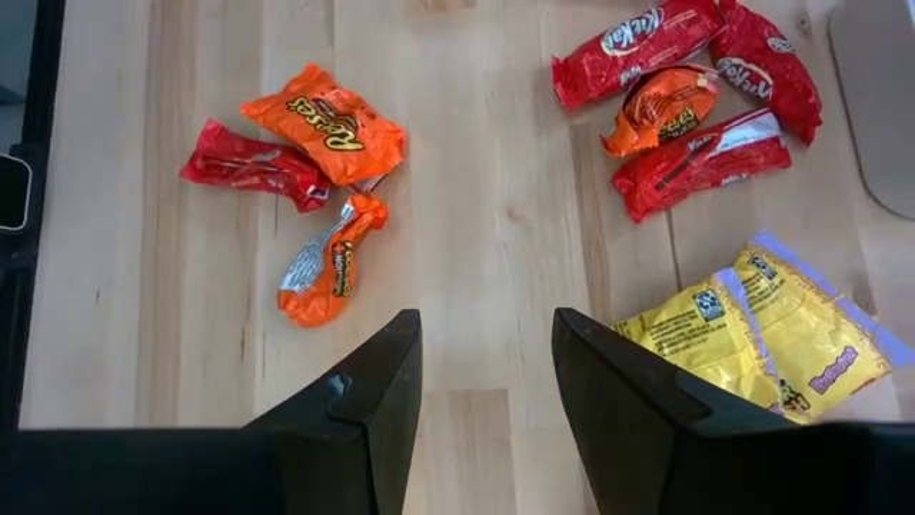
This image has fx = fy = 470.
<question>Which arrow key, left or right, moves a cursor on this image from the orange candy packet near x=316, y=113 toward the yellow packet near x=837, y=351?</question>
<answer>right</answer>
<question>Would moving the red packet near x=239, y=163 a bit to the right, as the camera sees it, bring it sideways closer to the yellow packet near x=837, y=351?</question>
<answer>yes</answer>
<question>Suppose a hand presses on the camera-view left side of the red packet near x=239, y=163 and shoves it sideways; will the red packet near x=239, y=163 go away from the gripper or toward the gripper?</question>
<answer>toward the gripper</answer>
